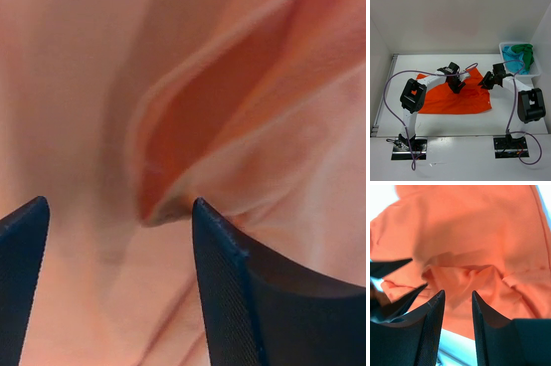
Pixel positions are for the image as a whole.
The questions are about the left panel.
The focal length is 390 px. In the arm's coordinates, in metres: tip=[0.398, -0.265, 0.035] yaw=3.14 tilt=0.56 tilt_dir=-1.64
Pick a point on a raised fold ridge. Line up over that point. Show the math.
Raised fold ridge: pixel (178, 78)
Going straight down, the gripper lands at: (117, 185)
Error right in the picture: about 0.024 m
Error up in the picture: about 0.045 m
Picture right, in the arm's axes = (cos(yaw), sin(yaw)) = (cos(3.14), sin(3.14)) = (-1.000, 0.002)
Picture up, in the arm's axes = (-sin(yaw), cos(yaw)) = (-0.002, -1.000)
Move = error right * picture right + error up * picture up = 0.024 * (-1.000, 0.002) + 0.045 * (-0.002, -1.000) = (-0.024, -0.045) m
Goal = tip + move = (0.398, -0.265) + (-0.024, -0.045) = (0.374, -0.310) m
Distance to move = sqrt((-0.024)^2 + (-0.045)^2) = 0.051 m
Lined up before the move (within 0.02 m)? 0.051 >= 0.02, so no
